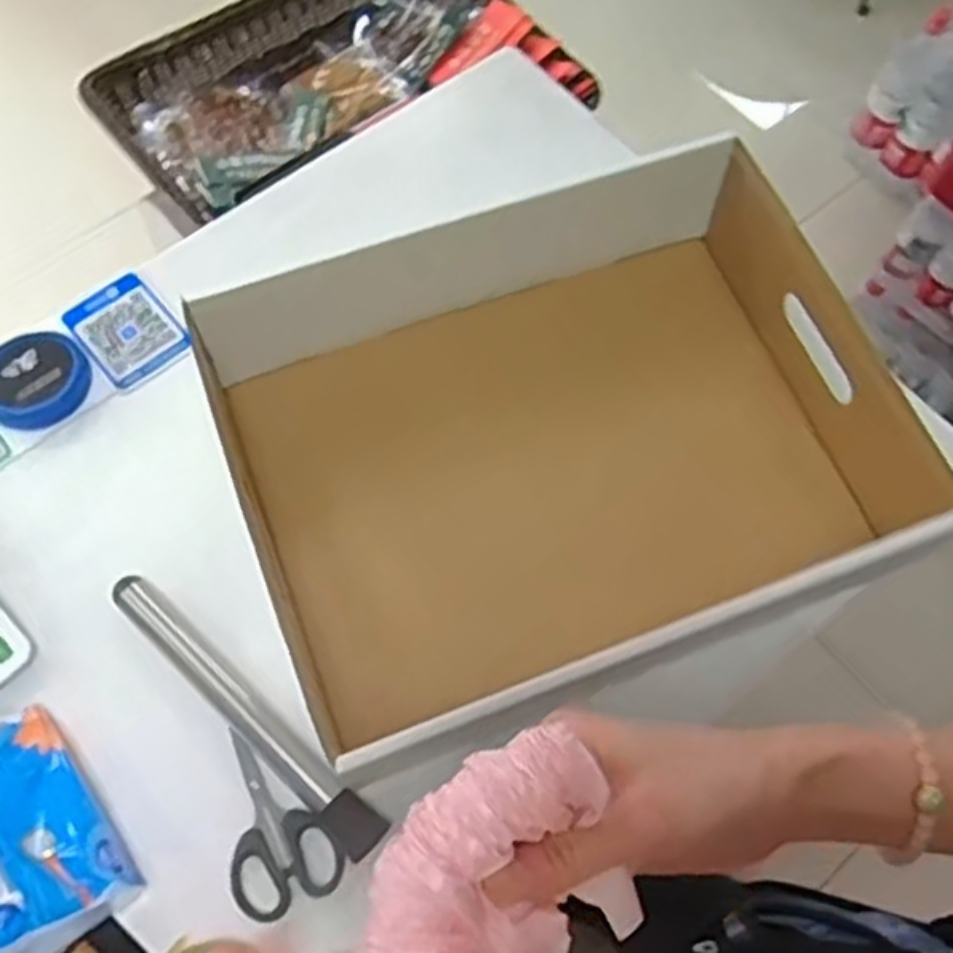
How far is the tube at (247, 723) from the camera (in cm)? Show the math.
Endpoints: (115, 584), (375, 846)
True size ≈ 23.7 cm
Size in the image = √((375 − 115)² + (846 − 584)²) = 369 px
Focal length ≈ 960 px
Distance from the camera = focal length × true size / size in the image = 960 × 23.7 / 369 = 61.7 cm
